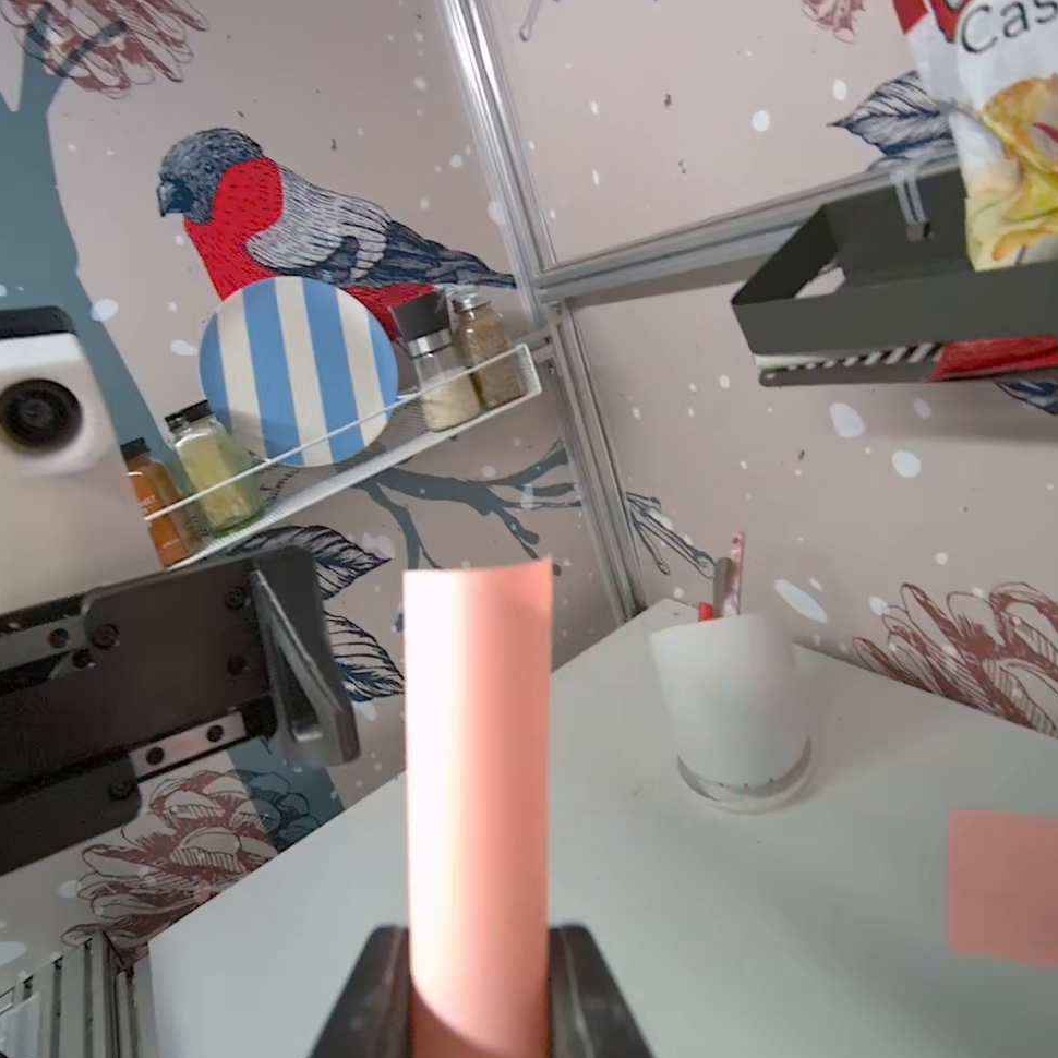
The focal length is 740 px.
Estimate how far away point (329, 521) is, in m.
0.842
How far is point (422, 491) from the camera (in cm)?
88.7
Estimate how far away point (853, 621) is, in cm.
74.1
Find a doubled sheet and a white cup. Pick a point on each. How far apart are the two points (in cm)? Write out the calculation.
Doubled sheet: pixel (478, 756), depth: about 8.7 cm
White cup: pixel (737, 711), depth: about 58.3 cm
Gap across the image: about 23.3 cm
Depth gap = 58.3 - 8.7 = 49.6 cm
Straight-line distance = sqrt(gap across the image^2 + depth gap^2) = sqrt(23.3^2 + 49.6^2) = 54.8 cm
